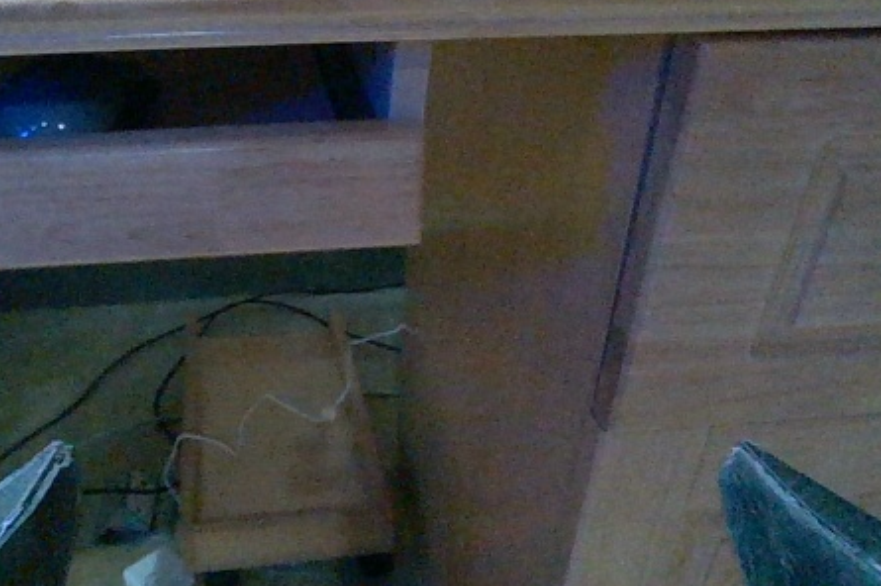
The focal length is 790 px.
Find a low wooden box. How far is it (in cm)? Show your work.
Position in the image: (286, 489)
Endpoints: (180, 456), (375, 439)
Span in pixels = sqrt((375 - 180)**2 + (456 - 439)**2) = 196 px
Actual span ~ 26.9 cm
Depth = focal length * actual span / span in pixels = 790 * 26.9 / 196 = 108.4 cm
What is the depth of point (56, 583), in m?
0.093
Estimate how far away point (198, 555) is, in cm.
94.9
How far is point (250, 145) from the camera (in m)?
0.299
